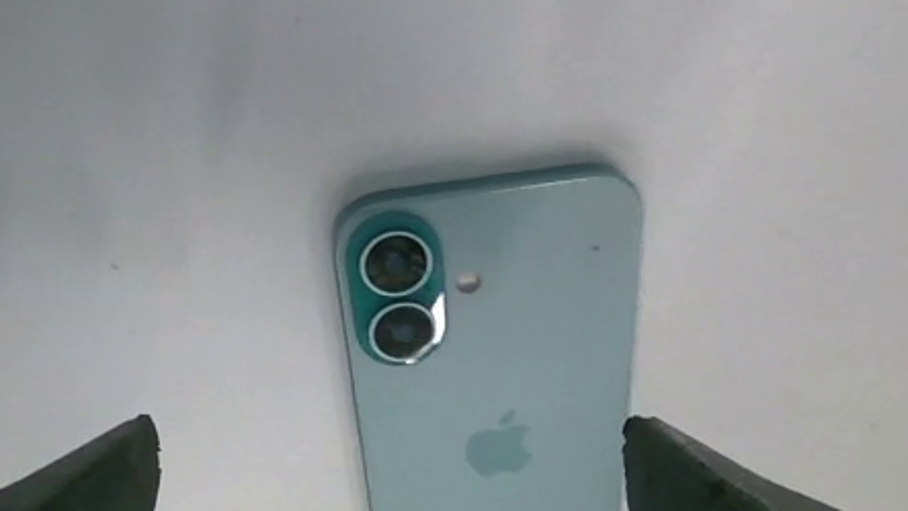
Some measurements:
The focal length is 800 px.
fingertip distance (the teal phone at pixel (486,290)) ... 5.7 cm.
